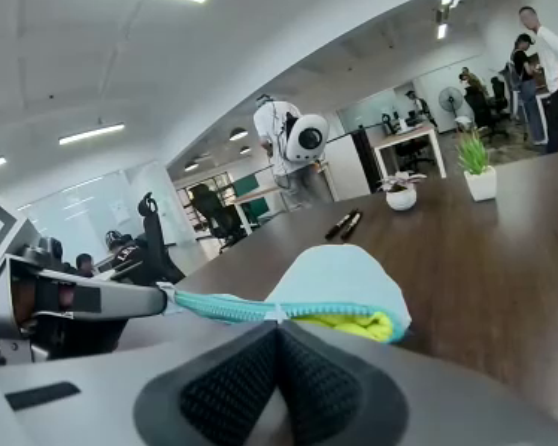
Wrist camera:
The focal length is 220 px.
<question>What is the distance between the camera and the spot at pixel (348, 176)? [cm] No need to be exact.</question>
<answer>The spot at pixel (348, 176) sits about 276 centimeters away.</answer>
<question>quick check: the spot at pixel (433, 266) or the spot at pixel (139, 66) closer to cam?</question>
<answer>That would be the spot at pixel (433, 266).</answer>
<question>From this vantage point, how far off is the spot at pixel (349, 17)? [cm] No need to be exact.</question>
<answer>The spot at pixel (349, 17) sits about 190 centimeters away.</answer>
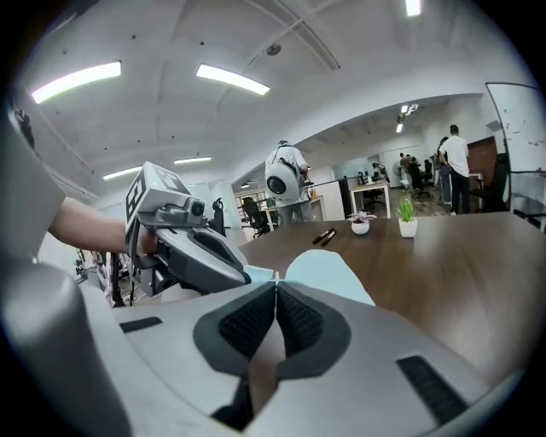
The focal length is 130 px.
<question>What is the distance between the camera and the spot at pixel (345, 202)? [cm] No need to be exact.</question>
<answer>The spot at pixel (345, 202) sits about 253 centimeters away.</answer>
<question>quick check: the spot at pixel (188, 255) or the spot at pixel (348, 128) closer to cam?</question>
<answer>That would be the spot at pixel (188, 255).</answer>
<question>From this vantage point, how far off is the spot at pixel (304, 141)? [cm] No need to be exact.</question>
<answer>The spot at pixel (304, 141) sits about 275 centimeters away.</answer>
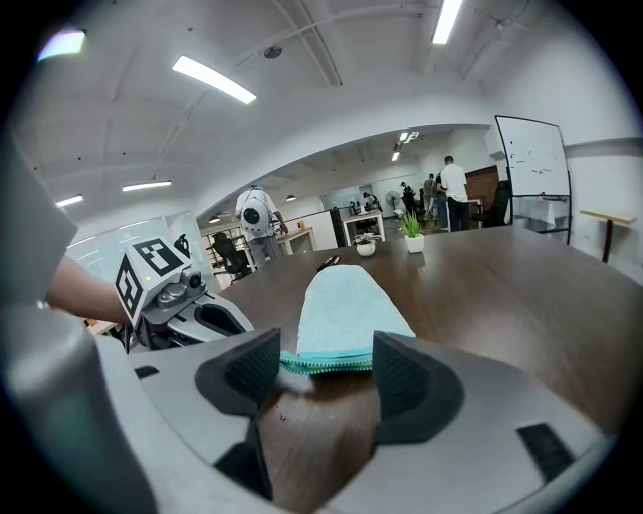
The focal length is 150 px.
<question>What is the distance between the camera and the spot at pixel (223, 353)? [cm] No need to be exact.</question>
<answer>The spot at pixel (223, 353) sits about 5 centimeters away.</answer>
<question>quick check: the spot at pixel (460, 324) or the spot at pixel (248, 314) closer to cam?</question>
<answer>That would be the spot at pixel (460, 324).</answer>
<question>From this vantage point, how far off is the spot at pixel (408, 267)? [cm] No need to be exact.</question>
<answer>The spot at pixel (408, 267) sits about 35 centimeters away.</answer>
